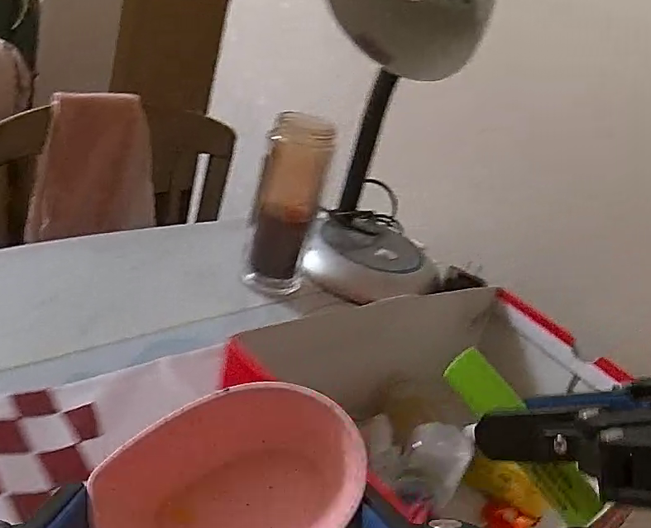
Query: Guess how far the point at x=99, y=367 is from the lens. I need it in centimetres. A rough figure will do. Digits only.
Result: 46
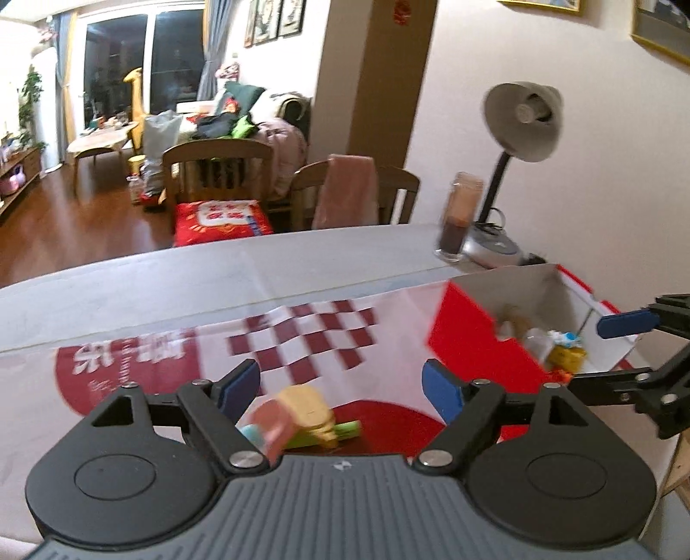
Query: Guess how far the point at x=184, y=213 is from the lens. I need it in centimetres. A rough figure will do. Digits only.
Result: 106
